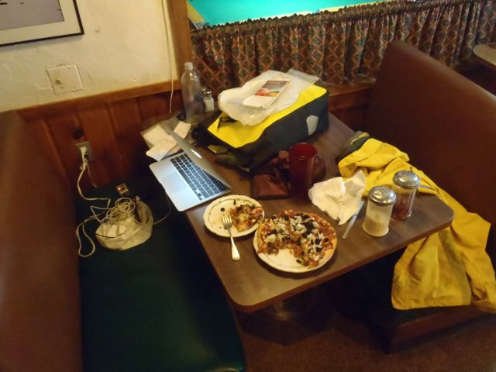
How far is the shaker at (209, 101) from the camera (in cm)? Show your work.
Opposite edges: (204, 87), (208, 112)
Actual size ≈ 11.4 cm
Size in the image = √((208 - 204)² + (112 - 87)²) = 25 px
Focal length ≈ 400 px
Depth = focal length · actual size / size in the image = 400 · 11.4 / 25 = 182.4 cm
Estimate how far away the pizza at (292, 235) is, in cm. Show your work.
Opposite edges: (256, 239), (336, 239)
Actual size ≈ 23.4 cm
Size in the image = 336 - 256 = 80 px
Depth = focal length · actual size / size in the image = 400 · 23.4 / 80 = 117.0 cm
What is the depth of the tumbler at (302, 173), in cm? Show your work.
Opposite edges: (302, 142), (302, 197)
Actual size ≈ 17.8 cm
Size in the image = 197 - 142 = 55 px
Depth = focal length · actual size / size in the image = 400 · 17.8 / 55 = 129.5 cm
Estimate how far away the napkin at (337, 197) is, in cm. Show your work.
Opposite edges: (308, 192), (363, 192)
Actual size ≈ 18.1 cm
Size in the image = 363 - 308 = 55 px
Depth = focal length · actual size / size in the image = 400 · 18.1 / 55 = 131.6 cm
